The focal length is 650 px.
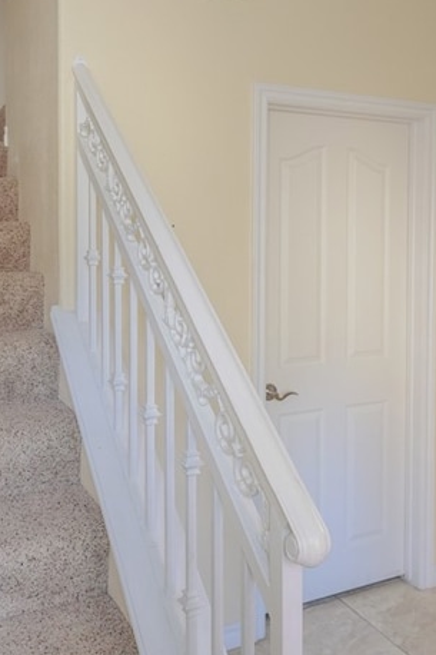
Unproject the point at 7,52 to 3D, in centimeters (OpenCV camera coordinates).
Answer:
(-97, -127, 286)

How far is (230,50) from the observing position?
226 centimetres

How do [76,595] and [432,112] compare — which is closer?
[76,595]

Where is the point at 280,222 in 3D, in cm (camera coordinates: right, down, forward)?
(25, -43, 256)

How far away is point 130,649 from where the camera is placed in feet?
5.06

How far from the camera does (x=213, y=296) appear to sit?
7.66 feet

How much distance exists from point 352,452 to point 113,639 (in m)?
1.54

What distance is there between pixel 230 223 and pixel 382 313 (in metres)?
0.91

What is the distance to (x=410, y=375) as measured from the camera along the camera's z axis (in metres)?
2.94

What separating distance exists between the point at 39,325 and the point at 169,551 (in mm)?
1099

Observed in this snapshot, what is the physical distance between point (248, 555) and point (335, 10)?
2092 millimetres

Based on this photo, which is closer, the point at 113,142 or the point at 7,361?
the point at 113,142

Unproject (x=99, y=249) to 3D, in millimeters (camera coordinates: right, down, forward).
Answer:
(-372, -251, 2015)

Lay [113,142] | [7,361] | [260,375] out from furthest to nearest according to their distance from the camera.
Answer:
[260,375]
[7,361]
[113,142]

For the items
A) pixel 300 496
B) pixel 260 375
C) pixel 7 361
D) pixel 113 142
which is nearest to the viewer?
pixel 300 496

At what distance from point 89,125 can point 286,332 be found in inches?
46.1

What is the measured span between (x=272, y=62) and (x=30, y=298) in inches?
49.2

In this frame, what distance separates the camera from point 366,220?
275 centimetres

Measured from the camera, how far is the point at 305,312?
2.66 m

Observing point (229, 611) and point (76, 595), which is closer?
point (76, 595)

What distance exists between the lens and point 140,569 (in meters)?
1.60

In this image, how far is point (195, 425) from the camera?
4.46 ft

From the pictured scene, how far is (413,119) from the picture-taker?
8.91 ft
